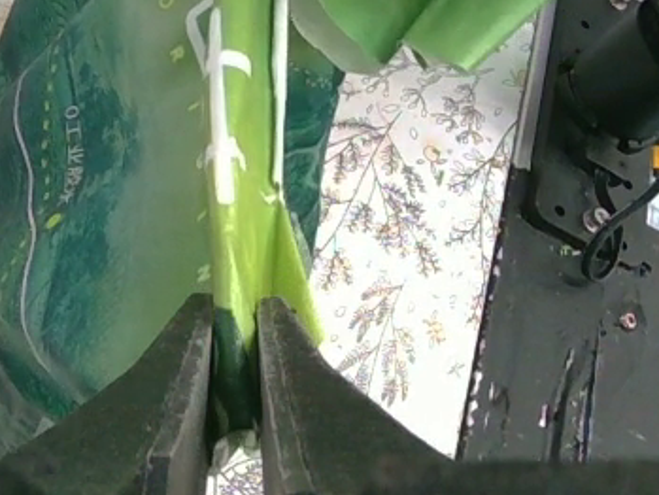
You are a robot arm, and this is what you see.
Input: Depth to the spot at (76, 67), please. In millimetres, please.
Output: approx. 194 mm
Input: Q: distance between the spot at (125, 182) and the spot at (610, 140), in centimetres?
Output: approx. 36.0 cm
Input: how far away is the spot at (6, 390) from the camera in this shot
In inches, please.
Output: approx. 7.4 in
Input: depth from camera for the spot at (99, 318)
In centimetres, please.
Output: approx. 16.2 cm
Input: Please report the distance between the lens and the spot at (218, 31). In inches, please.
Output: approx. 6.0 in
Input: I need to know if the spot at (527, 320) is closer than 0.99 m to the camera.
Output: yes
